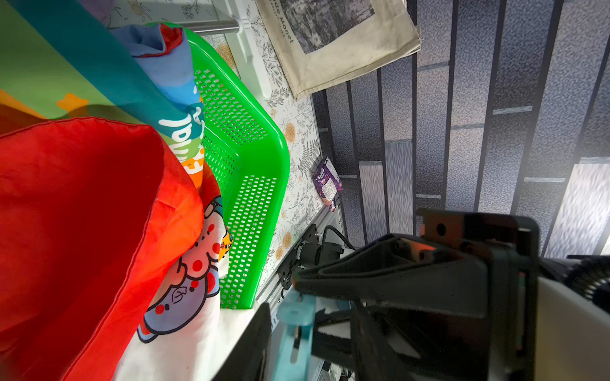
How far into the scene is point <170, 187>, counting from the camera? 16.0 cm
Could you estimate how far point <327, 40> is from the camera? 43.4 cm
What is the distance between the camera and point <513, 303>? 8.7 cm
Point <327, 40> from point <351, 365>, distance? 49.1 cm
Which is at less depth: point <521, 87> or point <91, 122>? point <91, 122>
